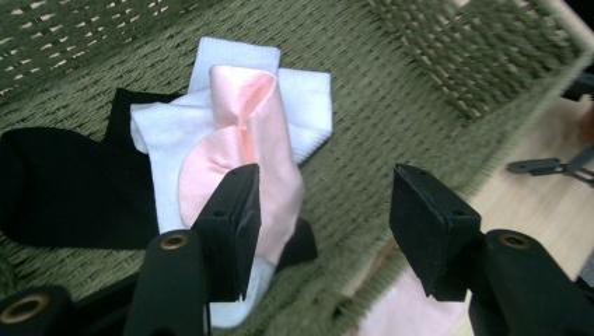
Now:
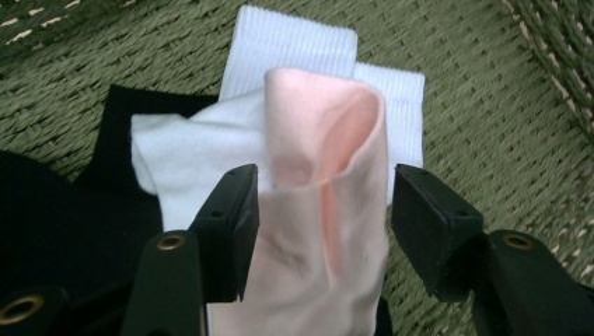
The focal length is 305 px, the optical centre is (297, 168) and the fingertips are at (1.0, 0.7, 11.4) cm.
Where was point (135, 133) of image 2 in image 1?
[132, 112]
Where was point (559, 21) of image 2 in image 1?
[420, 34]
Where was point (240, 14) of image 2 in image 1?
[200, 42]
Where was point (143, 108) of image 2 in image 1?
[137, 101]
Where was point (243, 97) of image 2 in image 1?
[201, 90]
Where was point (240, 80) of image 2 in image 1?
[201, 82]
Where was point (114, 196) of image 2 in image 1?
[120, 150]
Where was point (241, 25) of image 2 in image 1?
[201, 49]
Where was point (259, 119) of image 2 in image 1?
[210, 101]
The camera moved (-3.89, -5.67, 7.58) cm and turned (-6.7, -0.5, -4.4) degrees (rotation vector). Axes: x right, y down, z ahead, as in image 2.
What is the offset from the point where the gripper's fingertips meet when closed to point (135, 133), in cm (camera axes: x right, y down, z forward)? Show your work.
In image 1: (132, 112)
Lens distortion: small
With the camera's turn undone = (132, 112) rotated by (6.7, 0.5, 4.4) degrees = (137, 62)
Parallax in y = 62 - 133 = -71 px
Pixels from centre = 62 - 168 = -106 px
Depth = (focal length * move down - pixels from centre * move ahead) / parallax = (305 * (-5.67) - (-106) * 7.58) / (-71) = (-1729.35 - (-803.48)) / (-71) = -925.87 / (-71) = 13.0 cm
Right of the camera = (x - centre x) * depth / focal length = (135 - 297) * 13.0 / 305 = -6.9 cm
Down from the camera = (y - centre y) * depth / focal length = (133 - 168) * 13.0 / 305 = -1.5 cm
Offset = (right, down, depth) - fingertips = (-6.9, -1.5, 13.0) - (1.0, 0.7, 11.4) = (-7.9, -2.2, 1.6) cm
Between the fingers? no
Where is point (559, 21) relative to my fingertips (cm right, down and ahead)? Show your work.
In image 1: (420, 34)
Lens distortion: small
With the camera's turn undone = (420, 34) rotated by (6.7, 0.5, 4.4) degrees = (443, -1)
Parallax in x = 443 - 559 = -116 px
Pixels from centre = 443 - 297 = 146 px
Depth = (focal length * move right - pixels from centre * move ahead) / parallax = (305 * (-3.89) - 146 * 7.58) / (-116) = (-1186.45 - 1106.68) / (-116) = -2293.13 / (-116) = 19.8 cm
Right of the camera ~ 17.2 cm
Down from the camera ~ -9.6 cm
Offset = (right, down, depth) - fingertips = (17.2, -9.6, 19.8) - (1.0, 0.7, 11.4) = (16.2, -10.3, 8.4) cm
Between the fingers? no
